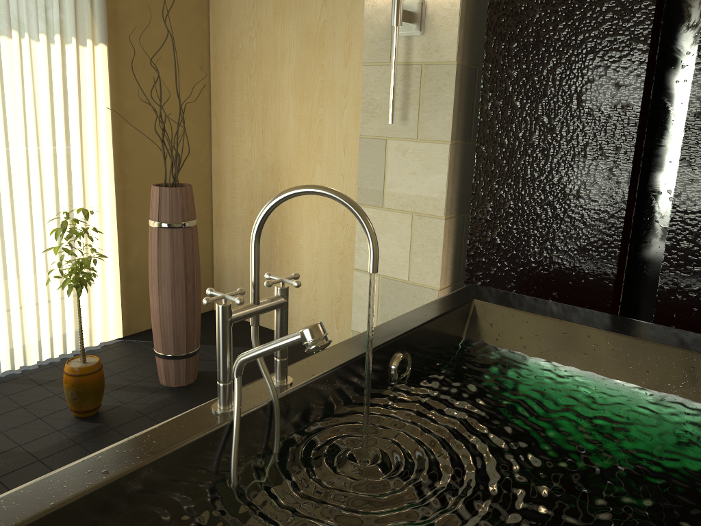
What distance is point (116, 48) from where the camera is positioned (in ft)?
10.5

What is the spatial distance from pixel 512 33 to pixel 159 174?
2.19 meters

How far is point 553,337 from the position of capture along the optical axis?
1848 mm

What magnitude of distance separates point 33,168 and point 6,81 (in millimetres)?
409

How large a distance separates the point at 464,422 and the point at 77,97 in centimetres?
260

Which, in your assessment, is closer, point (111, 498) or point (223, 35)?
point (111, 498)

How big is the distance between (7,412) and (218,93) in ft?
6.86

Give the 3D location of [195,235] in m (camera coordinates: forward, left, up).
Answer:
(2.85, 0.73, 0.08)

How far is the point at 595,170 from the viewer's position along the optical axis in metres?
2.14

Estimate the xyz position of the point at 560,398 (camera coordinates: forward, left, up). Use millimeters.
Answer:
(1594, -551, -379)

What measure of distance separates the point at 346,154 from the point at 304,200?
40cm

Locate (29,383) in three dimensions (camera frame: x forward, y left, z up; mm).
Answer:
(2938, 1556, -626)

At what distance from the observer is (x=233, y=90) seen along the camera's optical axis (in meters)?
3.62

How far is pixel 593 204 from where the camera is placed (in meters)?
2.17

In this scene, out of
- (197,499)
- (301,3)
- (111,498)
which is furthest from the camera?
(301,3)

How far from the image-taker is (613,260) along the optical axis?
216 cm

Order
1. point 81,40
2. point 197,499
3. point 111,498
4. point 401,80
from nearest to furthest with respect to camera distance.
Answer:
point 111,498
point 197,499
point 401,80
point 81,40

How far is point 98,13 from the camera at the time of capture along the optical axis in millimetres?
3069

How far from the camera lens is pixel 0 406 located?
8.89 feet

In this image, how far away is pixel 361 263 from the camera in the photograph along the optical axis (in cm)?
283

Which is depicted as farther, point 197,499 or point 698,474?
point 698,474

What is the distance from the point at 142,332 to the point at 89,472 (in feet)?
9.00

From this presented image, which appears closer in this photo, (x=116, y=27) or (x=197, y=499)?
(x=197, y=499)
